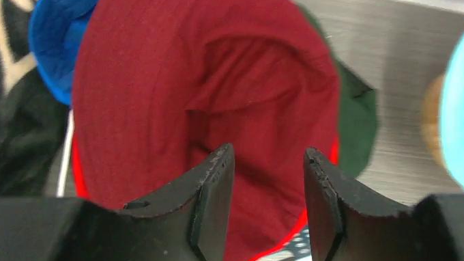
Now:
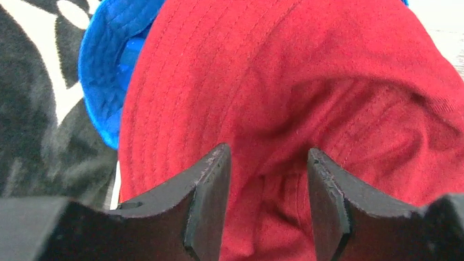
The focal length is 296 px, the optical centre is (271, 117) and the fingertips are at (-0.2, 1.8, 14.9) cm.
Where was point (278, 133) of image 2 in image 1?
[199, 82]
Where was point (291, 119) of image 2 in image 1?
[207, 70]
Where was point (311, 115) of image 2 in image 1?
[222, 66]
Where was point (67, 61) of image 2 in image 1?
[14, 38]
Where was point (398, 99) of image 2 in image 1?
[284, 55]
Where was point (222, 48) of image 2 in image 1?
[155, 19]
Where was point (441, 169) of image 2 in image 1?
[317, 105]
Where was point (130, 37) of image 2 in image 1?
[74, 18]
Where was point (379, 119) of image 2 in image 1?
[271, 69]
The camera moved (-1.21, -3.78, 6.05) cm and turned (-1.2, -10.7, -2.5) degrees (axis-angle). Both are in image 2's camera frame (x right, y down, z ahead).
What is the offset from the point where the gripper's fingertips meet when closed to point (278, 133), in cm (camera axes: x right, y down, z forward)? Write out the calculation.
In image 1: (199, 82)
Lens distortion: small
Corrected for the turn = (199, 82) rotated by (1.2, 10.7, 2.5) degrees = (257, 75)
Parallax in y = 75 - 133 = -58 px
Pixels from centre = 75 - 117 = -42 px
Depth = (focal length * move down - pixels from centre * move ahead) / parallax = (296 * (-3.78) - (-42) * 6.05) / (-58) = (-1118.88 - (-254.1)) / (-58) = -864.78 / (-58) = 14.9 cm
Right of the camera = (x - centre x) * depth / focal length = (278 - 271) * 14.9 / 296 = 0.4 cm
Down from the camera = (y - centre y) * depth / focal length = (133 - 117) * 14.9 / 296 = 0.8 cm
From the fingertips = (right, down, depth) - fingertips = (0.4, 0.8, 14.9) - (-0.2, 1.8, 14.9) = (0.6, -1.0, 0.0) cm
Between the fingers? maybe
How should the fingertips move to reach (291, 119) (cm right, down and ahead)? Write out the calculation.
In image 1: (207, 70)
Lens distortion: small
Corrected for the turn = (207, 70) rotated by (1.2, 10.7, 2.5) degrees = (265, 63)
Parallax in y = 63 - 119 = -56 px
Pixels from centre = 63 - 117 = -54 px
Depth = (focal length * move down - pixels from centre * move ahead) / parallax = (296 * (-3.78) - (-54) * 6.05) / (-56) = (-1118.88 - (-326.7)) / (-56) = -792.18 / (-56) = 14.1 cm
Right of the camera = (x - centre x) * depth / focal length = (291 - 271) * 14.1 / 296 = 1.0 cm
Down from the camera = (y - centre y) * depth / focal length = (119 - 117) * 14.1 / 296 = 0.1 cm
From the fingertips = (right, down, depth) - fingertips = (1.0, 0.1, 14.1) - (-0.2, 1.8, 14.9) = (1.2, -1.7, -0.8) cm
Between the fingers? maybe
